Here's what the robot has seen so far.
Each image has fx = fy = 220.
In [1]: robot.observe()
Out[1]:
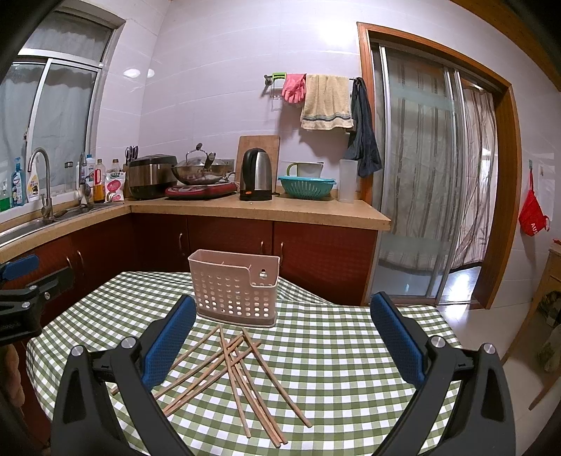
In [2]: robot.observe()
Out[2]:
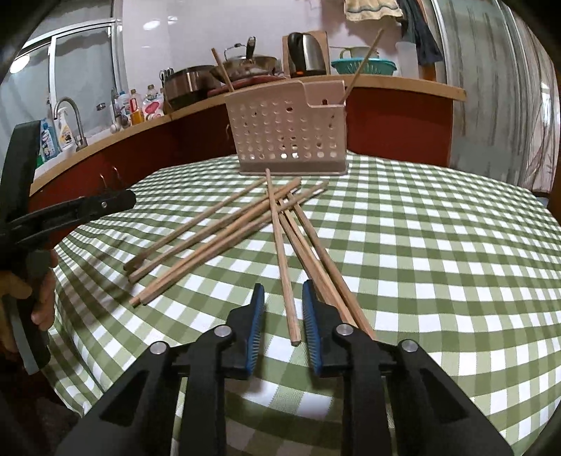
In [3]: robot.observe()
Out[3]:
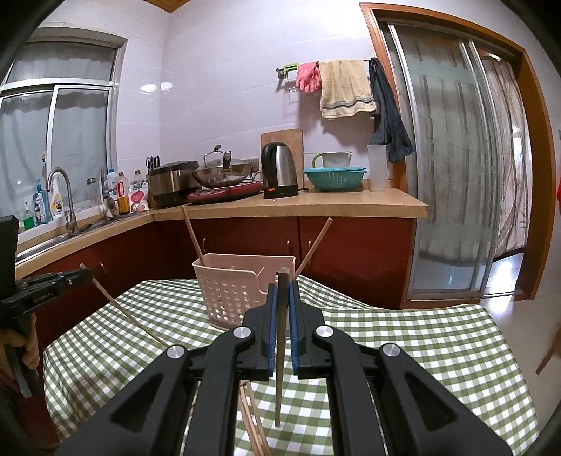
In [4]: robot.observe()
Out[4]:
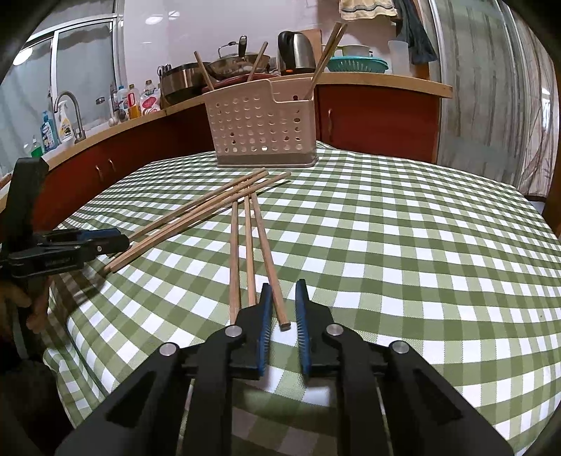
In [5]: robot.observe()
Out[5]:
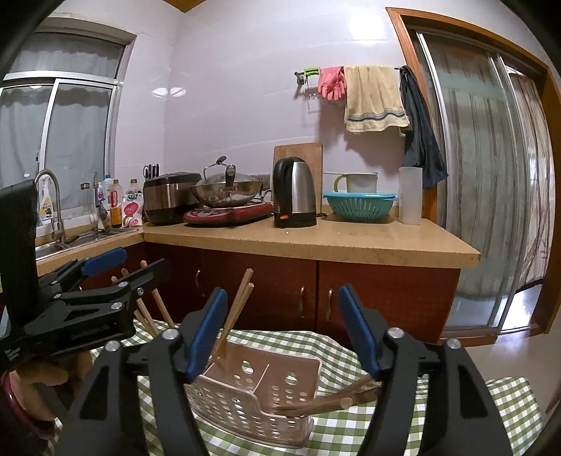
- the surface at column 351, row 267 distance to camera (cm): 48.6
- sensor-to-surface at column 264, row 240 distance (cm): 54.7
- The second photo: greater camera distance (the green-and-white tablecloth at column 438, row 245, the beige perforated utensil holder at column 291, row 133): beige perforated utensil holder
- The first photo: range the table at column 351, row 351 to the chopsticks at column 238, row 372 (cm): 21.8
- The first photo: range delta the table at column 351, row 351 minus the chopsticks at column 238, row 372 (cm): 6.0
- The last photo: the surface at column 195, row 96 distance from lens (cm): 119.8
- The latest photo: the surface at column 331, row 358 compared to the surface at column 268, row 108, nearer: surface at column 331, row 358
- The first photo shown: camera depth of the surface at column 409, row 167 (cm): 133.8
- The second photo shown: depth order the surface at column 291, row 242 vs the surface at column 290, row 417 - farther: surface at column 291, row 242
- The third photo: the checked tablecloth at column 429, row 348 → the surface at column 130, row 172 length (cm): 167.5
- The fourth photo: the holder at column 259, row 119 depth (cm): 29.4
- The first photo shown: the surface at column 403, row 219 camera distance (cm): 145.2
